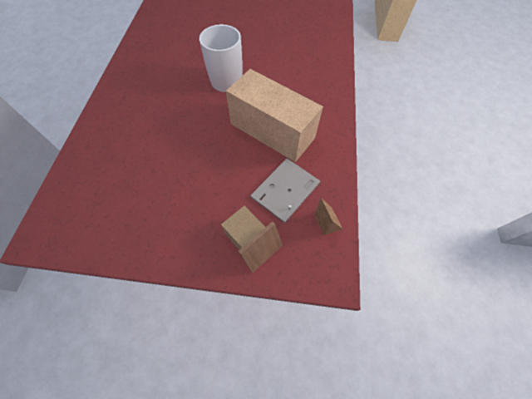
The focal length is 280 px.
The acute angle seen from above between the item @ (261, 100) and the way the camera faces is 55°.
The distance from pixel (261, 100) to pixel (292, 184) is 8.7 inches.
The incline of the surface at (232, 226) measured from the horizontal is 0°.
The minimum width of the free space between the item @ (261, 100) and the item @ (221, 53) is 2.8 inches.
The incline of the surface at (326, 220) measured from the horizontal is 90°.
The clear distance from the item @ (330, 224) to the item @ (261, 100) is 6.2 inches.
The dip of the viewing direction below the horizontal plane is 64°.
